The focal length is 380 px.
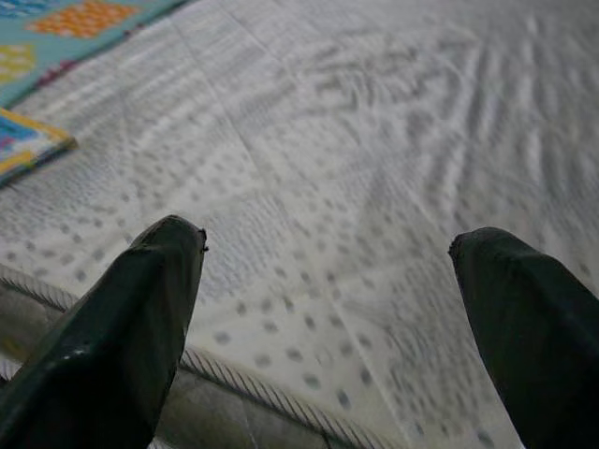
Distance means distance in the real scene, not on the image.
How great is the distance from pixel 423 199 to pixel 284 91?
0.683ft

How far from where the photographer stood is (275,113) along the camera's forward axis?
0.383 metres

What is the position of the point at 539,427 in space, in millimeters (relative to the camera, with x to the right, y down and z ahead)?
(43, 37, 69)

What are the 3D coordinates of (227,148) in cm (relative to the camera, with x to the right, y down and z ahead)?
(-6.3, -6.6, 34.2)

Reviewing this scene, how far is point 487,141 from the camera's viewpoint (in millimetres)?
351

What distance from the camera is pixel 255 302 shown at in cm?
22.8

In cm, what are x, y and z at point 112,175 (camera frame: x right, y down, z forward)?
(-15.2, -3.8, 31.5)

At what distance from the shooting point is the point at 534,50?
0.507 metres

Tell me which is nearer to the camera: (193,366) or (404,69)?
(193,366)

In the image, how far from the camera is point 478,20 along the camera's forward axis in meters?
0.588

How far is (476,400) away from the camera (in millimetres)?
190

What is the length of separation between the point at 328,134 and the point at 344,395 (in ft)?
0.773

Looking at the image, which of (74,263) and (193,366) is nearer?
(193,366)

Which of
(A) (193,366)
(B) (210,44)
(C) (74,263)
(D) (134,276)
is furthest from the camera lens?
(B) (210,44)

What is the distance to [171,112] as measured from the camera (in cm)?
38.4

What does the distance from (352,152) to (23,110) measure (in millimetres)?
332

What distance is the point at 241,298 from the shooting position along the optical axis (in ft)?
0.756

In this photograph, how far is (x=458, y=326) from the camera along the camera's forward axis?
218 mm

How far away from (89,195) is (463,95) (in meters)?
0.377

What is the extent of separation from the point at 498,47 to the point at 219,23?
391mm

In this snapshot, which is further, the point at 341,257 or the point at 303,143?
the point at 303,143

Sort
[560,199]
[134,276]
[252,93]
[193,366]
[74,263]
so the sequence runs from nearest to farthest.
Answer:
[134,276] < [193,366] < [74,263] < [560,199] < [252,93]

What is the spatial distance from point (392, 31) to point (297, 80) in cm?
20.9
